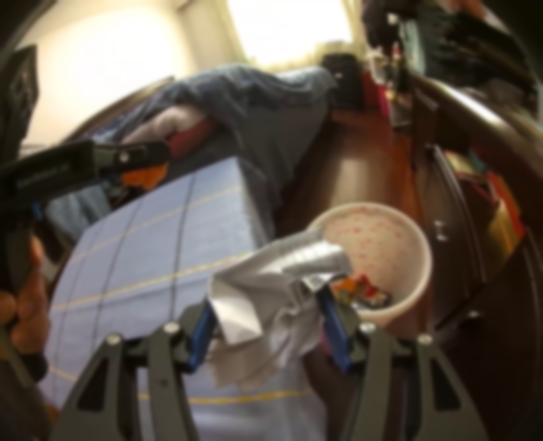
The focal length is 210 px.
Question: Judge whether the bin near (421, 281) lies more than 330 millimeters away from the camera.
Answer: No.

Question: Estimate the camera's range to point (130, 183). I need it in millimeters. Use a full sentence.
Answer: Point (130, 183) lies at roughly 131 millimeters from the camera.

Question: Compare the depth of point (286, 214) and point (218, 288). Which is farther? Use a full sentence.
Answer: Comparing how far point (286, 214) and point (218, 288) are from the camera, the farther is point (286, 214).

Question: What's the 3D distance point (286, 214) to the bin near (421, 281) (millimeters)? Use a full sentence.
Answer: Measured in 3D, the distance from point (286, 214) to the bin near (421, 281) is 825 millimeters.

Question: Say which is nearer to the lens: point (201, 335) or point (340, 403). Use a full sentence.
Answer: From the camera's viewpoint, the closer of point (201, 335) and point (340, 403) is point (201, 335).

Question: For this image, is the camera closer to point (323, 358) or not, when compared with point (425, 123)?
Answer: Yes.

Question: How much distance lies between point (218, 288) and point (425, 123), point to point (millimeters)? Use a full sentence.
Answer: In the real scene, point (218, 288) and point (425, 123) are separated by 1014 millimeters, point to point.

